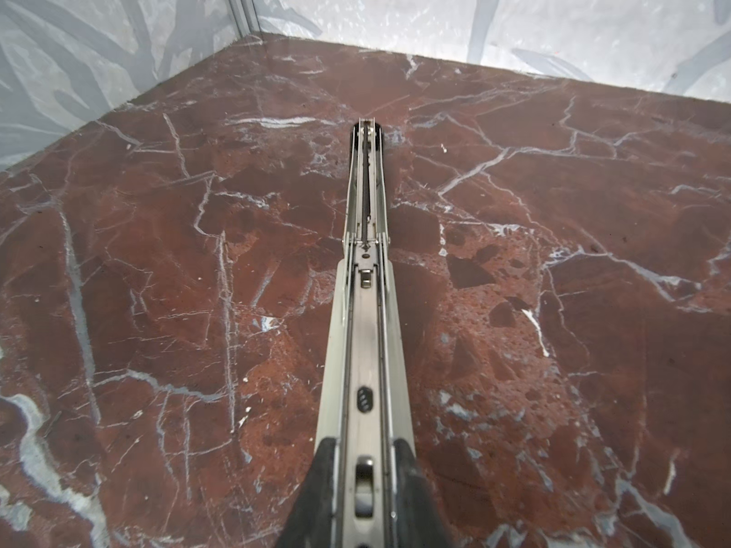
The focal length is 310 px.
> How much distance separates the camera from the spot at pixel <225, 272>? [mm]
214
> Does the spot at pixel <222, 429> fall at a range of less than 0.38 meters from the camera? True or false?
True.
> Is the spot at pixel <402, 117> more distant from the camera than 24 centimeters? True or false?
True.
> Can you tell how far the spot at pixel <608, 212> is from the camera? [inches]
8.5
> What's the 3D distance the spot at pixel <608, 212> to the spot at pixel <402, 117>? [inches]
7.5
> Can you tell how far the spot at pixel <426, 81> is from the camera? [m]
0.345
